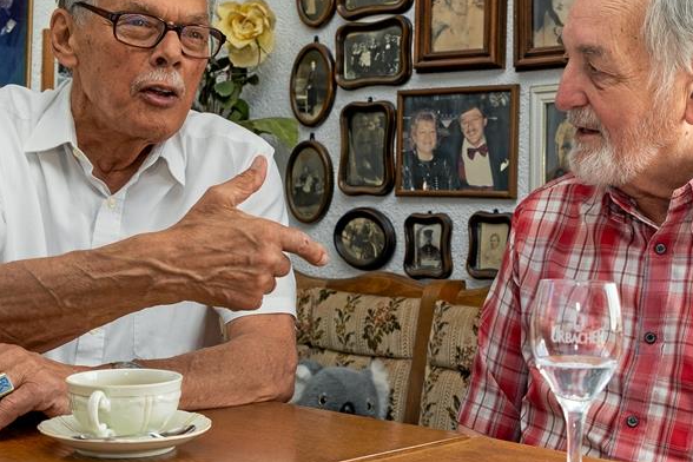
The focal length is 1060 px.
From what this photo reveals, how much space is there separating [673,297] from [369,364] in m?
1.37

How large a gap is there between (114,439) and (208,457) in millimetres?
113

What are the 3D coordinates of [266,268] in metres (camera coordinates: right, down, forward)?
(-0.12, 0.06, 1.59)

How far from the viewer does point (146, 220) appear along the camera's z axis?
2063 millimetres

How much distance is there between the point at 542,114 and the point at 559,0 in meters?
0.33

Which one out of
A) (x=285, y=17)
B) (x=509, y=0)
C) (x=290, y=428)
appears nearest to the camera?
(x=290, y=428)

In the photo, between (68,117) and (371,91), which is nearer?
(68,117)

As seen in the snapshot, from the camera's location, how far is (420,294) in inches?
120

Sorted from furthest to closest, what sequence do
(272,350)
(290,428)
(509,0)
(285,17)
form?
(285,17) > (509,0) > (272,350) > (290,428)

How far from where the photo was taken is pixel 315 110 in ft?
12.0

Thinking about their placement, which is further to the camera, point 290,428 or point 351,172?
point 351,172

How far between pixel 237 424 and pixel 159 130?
70cm

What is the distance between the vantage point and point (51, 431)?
4.32ft

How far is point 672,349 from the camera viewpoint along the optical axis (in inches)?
67.6

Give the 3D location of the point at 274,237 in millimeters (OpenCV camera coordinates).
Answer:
(-107, 10, 1580)

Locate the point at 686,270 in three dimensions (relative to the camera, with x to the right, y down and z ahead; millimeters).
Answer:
(560, 65, 1742)

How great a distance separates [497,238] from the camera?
10.4ft

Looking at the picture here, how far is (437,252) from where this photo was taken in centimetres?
331

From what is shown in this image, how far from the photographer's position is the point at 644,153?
5.97 ft

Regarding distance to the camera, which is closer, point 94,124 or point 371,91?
point 94,124

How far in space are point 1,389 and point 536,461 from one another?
2.28ft

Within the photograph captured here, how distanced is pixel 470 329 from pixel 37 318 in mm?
1389

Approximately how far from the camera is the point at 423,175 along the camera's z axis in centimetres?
336
